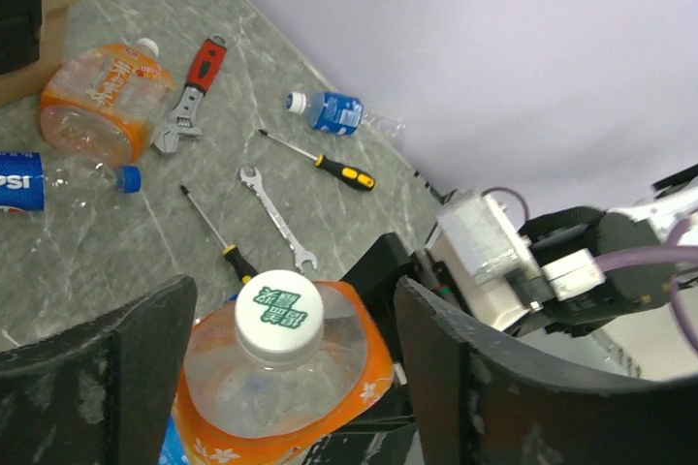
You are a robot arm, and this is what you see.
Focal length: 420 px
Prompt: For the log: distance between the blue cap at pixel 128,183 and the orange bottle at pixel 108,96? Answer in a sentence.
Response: The vector from the blue cap at pixel 128,183 to the orange bottle at pixel 108,96 has a length of 10.3 cm.

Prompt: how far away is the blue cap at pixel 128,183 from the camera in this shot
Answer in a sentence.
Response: The distance from the camera to the blue cap at pixel 128,183 is 45.6 cm.

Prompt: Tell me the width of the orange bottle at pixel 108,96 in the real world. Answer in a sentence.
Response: The width across the orange bottle at pixel 108,96 works out to 15.6 cm.

